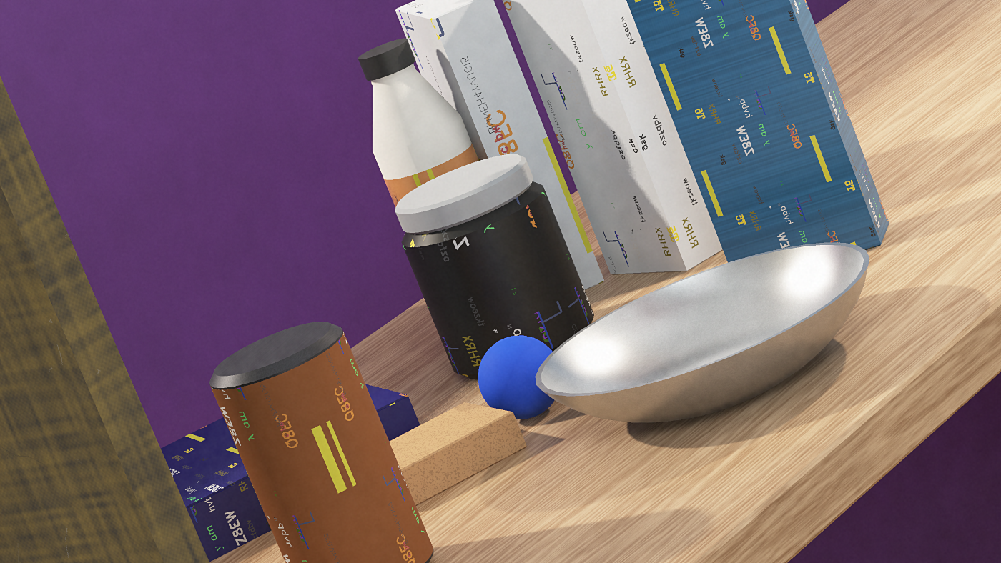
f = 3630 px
Q1. how far apart the jar at (491,260) and the ball at (514,376)
Use a full sentence.
A1. Taking depth into account, the jar at (491,260) and the ball at (514,376) are 0.1 m apart.

Q2. If you measured straight from pixel (815,14) to the box at (455,448) with a ruler, what would you get? Use a full sentence.
A2. distance from pixel (815,14) to the box at (455,448) is roughly 1.2 m

Q3. camera to the ball at (514,376) distance pls
Use a full sentence.
A3. The depth at the ball at (514,376) is 1.8 m.

Q4. Distance from camera to pixel (381,200) minus distance to the jar at (491,260): what is it? Use a full sentence.
A4. Measured from the camera, pixel (381,200) sits behind the jar at (491,260) by 0.6 m.

Q5. From the camera's point of view, is pixel (920,131) or the box at (455,448) farther away? Use a full sentence.
A5. Of the two, the box at (455,448) and pixel (920,131), the farther is pixel (920,131).

